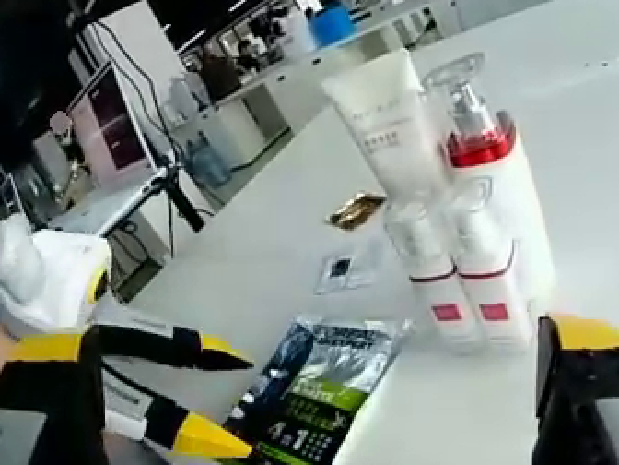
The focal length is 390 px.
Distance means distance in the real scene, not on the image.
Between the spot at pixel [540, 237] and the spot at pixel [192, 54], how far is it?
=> About 223.8 in.
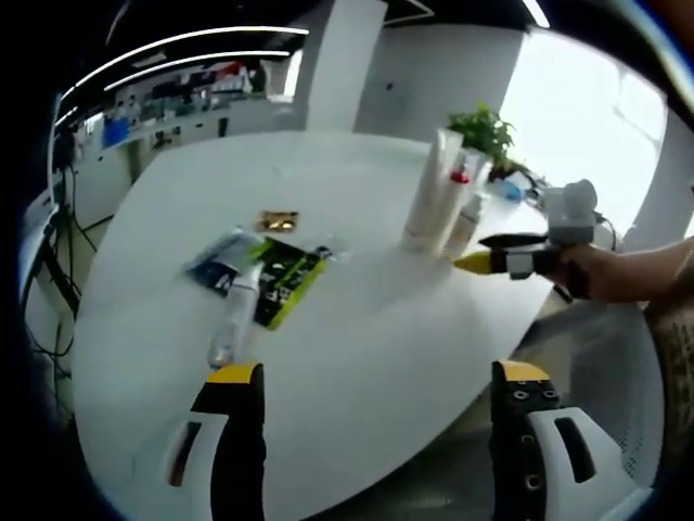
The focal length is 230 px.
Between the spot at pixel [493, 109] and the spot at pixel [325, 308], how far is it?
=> About 106.4 in.
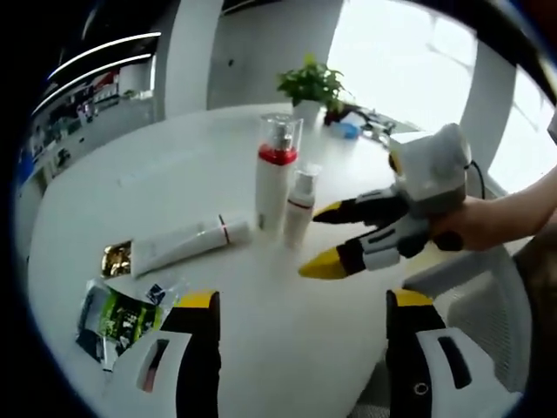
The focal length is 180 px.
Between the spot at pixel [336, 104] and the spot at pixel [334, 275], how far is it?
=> About 36.5 in.
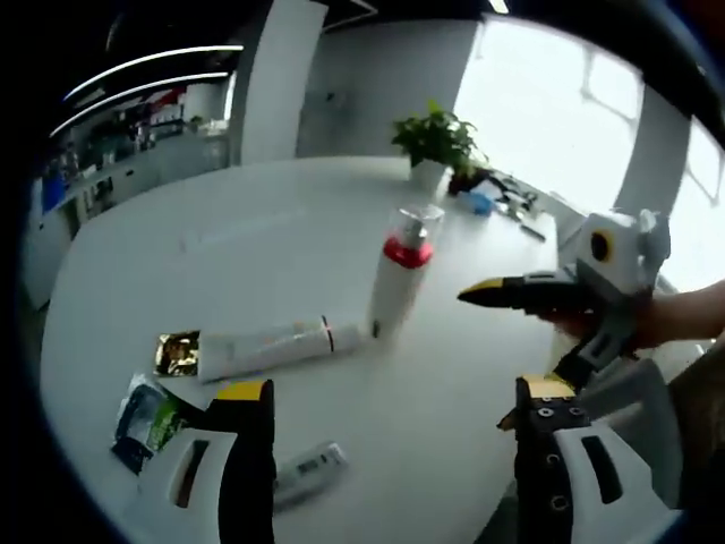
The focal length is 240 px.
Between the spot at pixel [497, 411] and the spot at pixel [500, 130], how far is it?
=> About 92.1 in.
